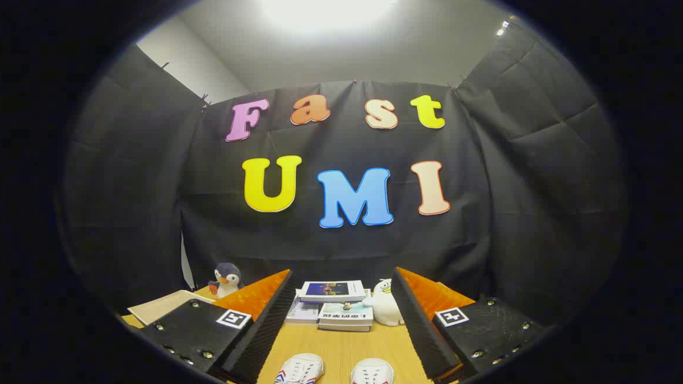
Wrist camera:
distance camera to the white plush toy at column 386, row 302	47.4 cm.
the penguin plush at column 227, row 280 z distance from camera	52.1 cm.
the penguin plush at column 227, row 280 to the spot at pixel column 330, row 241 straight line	52.2 cm.
